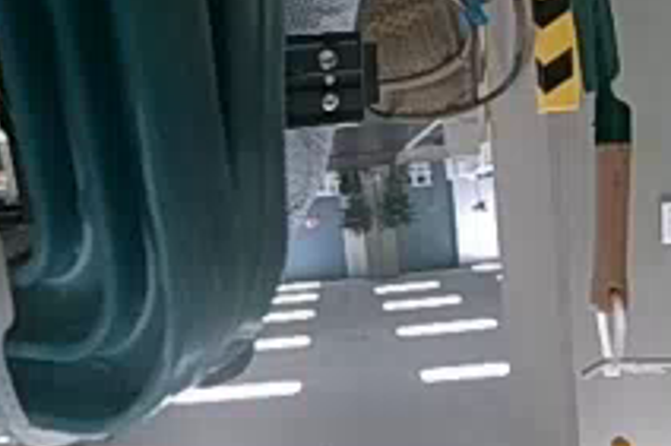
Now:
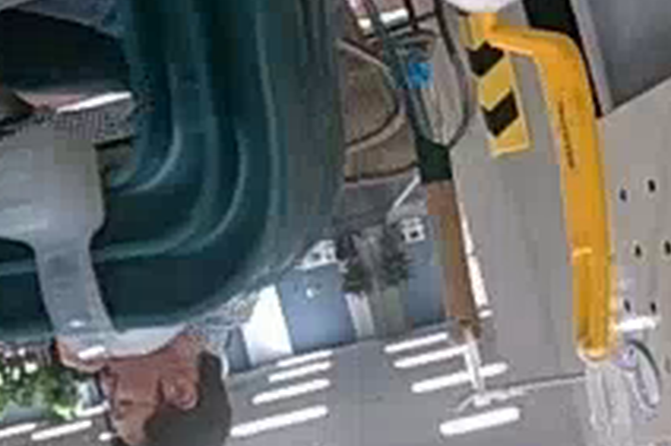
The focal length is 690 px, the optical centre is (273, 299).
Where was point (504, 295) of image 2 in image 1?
[519, 254]
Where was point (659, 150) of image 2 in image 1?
out of view
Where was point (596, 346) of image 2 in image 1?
out of view
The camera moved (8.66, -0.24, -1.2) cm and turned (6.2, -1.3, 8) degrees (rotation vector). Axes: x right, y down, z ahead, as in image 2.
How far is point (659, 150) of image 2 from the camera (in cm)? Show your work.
Same point in image 1: out of view, so can't triangulate
Depth ≈ 29.3 cm
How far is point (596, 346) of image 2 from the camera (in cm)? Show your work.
Same point in image 1: out of view, so can't triangulate
Depth ≈ 19.3 cm
